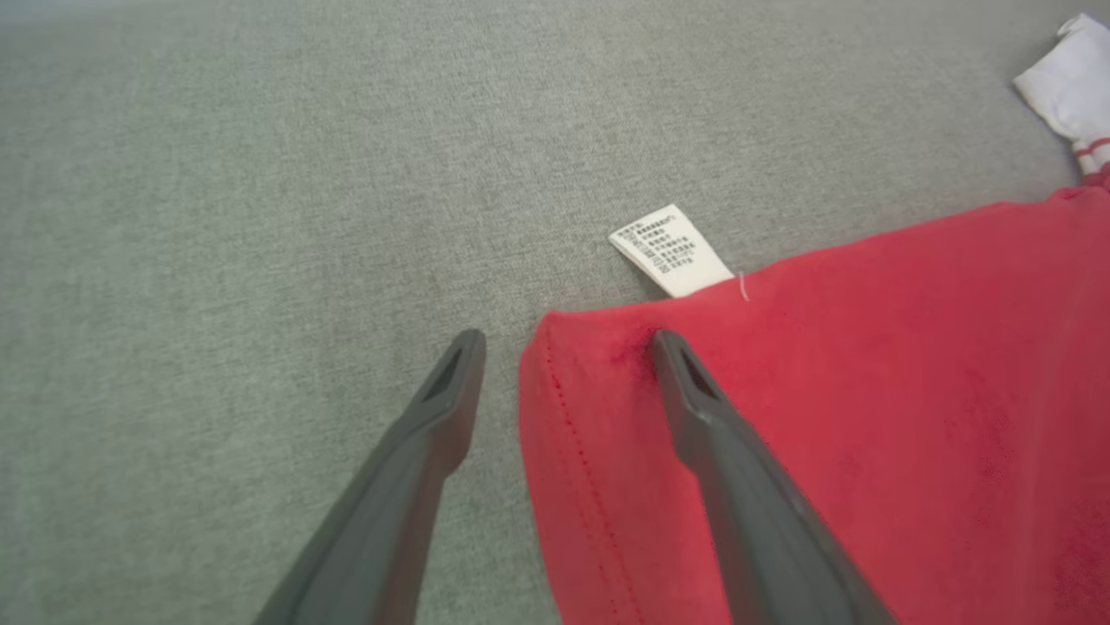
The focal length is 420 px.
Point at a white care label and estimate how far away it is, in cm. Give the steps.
Location: (672, 252)
Edges: (639, 218), (698, 289)
Span in pixels = √((698 - 639)² + (289 - 218)²) = 92 px
Real span ≈ 2.9 cm
Depth = focal length · real span / span in pixels = 420 · 2.9 / 92 = 13.2 cm
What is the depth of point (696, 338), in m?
0.12
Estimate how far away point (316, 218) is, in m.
0.12
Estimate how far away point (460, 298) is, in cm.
11.5
